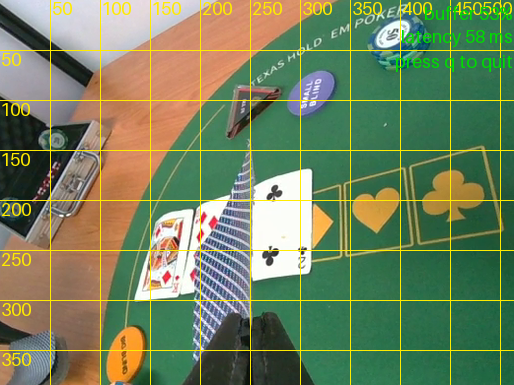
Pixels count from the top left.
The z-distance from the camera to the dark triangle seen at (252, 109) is 37.3 cm.
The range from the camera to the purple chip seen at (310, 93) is 33.8 cm.
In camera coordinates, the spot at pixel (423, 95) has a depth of 26.8 cm.
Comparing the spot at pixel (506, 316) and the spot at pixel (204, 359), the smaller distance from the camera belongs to the spot at pixel (204, 359).
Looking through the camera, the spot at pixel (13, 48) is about 77.1 cm away.
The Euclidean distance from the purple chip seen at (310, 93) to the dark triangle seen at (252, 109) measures 6.2 cm.
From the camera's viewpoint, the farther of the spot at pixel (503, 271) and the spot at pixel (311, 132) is the spot at pixel (311, 132).
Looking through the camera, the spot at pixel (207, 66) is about 50.1 cm away.
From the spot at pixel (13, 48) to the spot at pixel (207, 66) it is 52.6 cm.
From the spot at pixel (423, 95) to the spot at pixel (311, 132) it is 8.9 cm.
